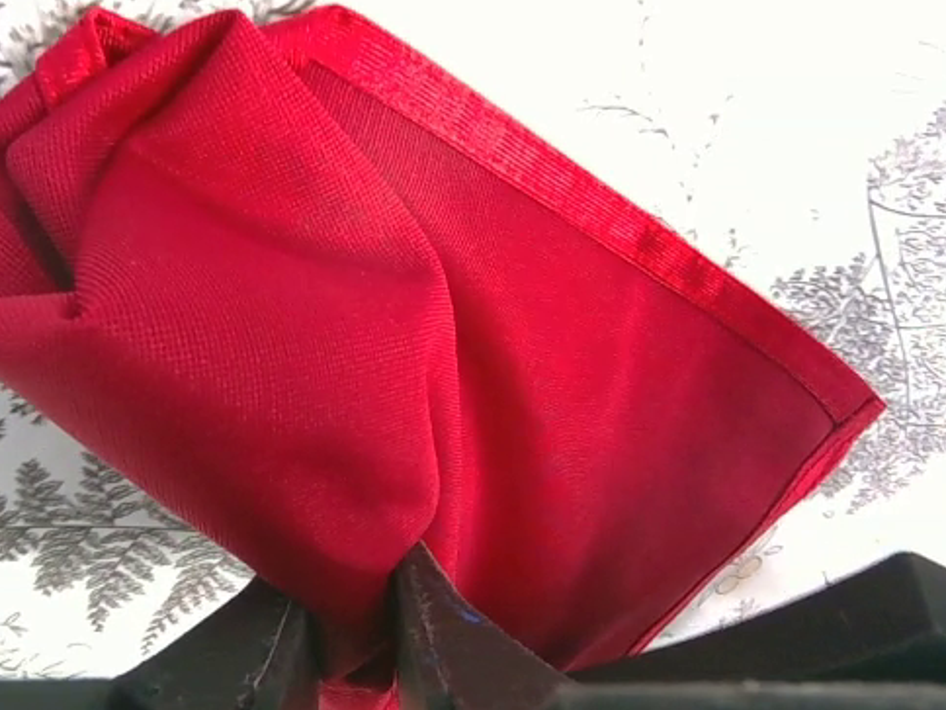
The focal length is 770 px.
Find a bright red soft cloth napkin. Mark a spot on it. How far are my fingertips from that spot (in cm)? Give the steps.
Where the fingertips would meet: pixel (356, 552), depth ≈ 14.9 cm
Bright red soft cloth napkin: pixel (350, 319), depth ≈ 11.0 cm
Ahead = object depth − fingertip depth = 11.0 − 14.9 = -3.9 cm
Right of the fingertips ≈ -0.1 cm
Down from the fingertips ≈ -3.8 cm
Straight-line distance = √(ahead² + right² + down²) = √((-3.9)² + (-0.1)² + (-3.8)²) = 5.4 cm
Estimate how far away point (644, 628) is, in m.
0.197
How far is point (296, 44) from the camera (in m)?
0.099
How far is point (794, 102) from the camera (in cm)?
13.3
